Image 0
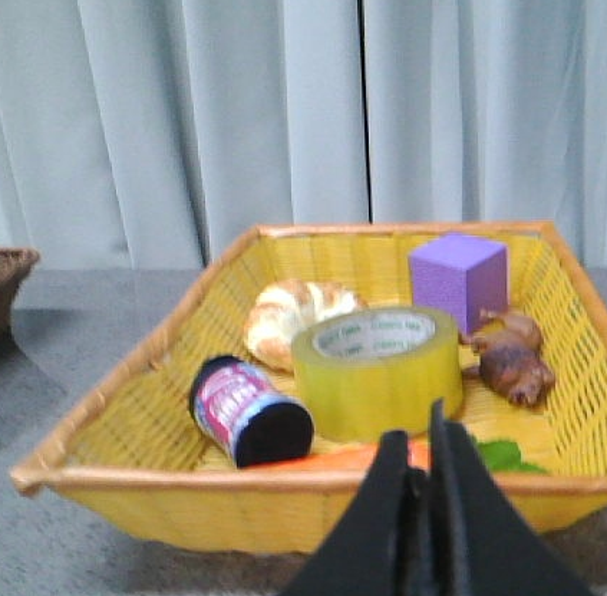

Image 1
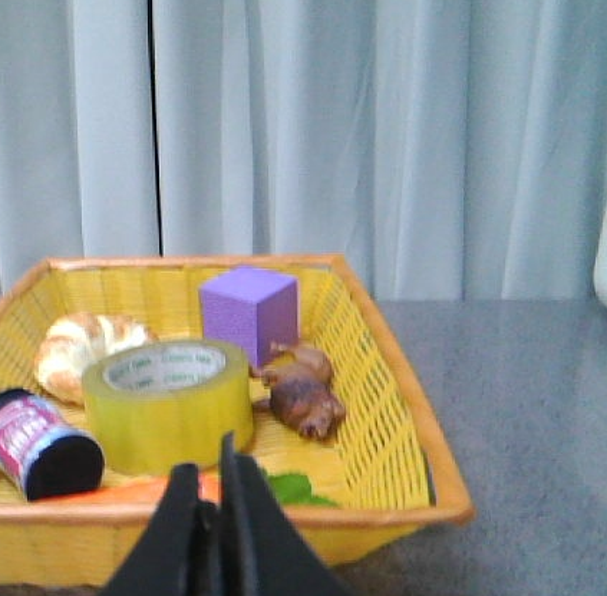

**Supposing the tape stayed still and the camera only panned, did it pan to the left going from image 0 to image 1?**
no

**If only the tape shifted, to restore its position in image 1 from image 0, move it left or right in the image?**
left

